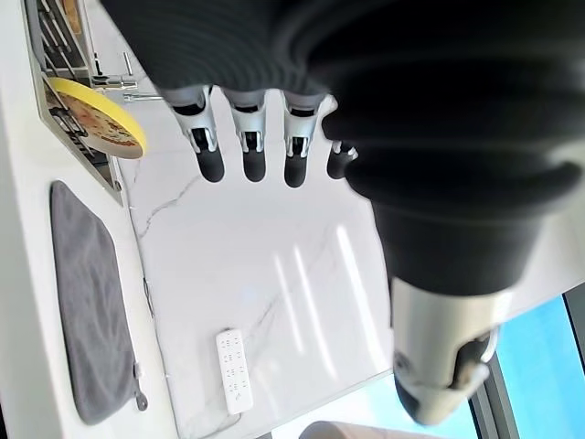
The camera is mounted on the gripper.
**Question:** Which is at less depth: the spot at pixel (x=537, y=328) or the spot at pixel (x=73, y=220)? Use a full sentence.
**Answer:** Of the spot at pixel (x=537, y=328) and the spot at pixel (x=73, y=220), the camera is closer to the spot at pixel (x=73, y=220).

**Question:** Is the spot at pixel (x=51, y=234) at a shallower depth than the spot at pixel (x=94, y=223)?
**Answer:** yes

**Question:** What's the 3D distance the spot at pixel (x=537, y=328) to the spot at pixel (x=85, y=185)? In cm, please. Use a full sentence.
**Answer:** The actual distance between the spot at pixel (x=537, y=328) and the spot at pixel (x=85, y=185) is close to 204.2 centimeters.

**Question:** Am I right that the spot at pixel (x=90, y=283) is closer to the camera than the spot at pixel (x=128, y=372), or not?
**Answer:** yes

**Question:** Let me know whether the spot at pixel (x=85, y=185) is farther from the camera than 30 centimeters.
**Answer:** yes

**Question:** Give the 3D distance separating the spot at pixel (x=73, y=220) and the spot at pixel (x=51, y=234). In cm, please. Use a full sentence.
**Answer:** A string stretched from the spot at pixel (x=73, y=220) to the spot at pixel (x=51, y=234) would measure 6.1 centimeters.

**Question:** Distance from the spot at pixel (x=90, y=283) to the spot at pixel (x=128, y=372)? In cm, please. Use a full sentence.
**Answer:** The real-world distance between the spot at pixel (x=128, y=372) and the spot at pixel (x=90, y=283) is approximately 16.0 centimeters.

